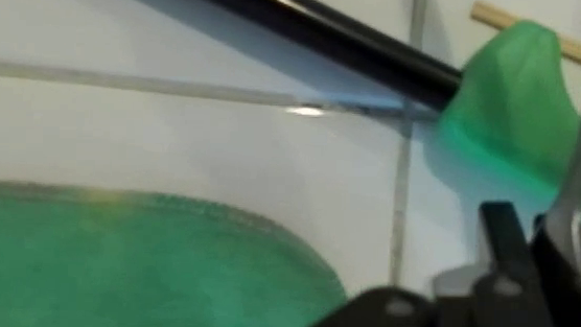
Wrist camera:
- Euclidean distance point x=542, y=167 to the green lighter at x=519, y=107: 0.016 m
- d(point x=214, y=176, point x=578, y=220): 0.088 m
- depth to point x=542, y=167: 0.179 m
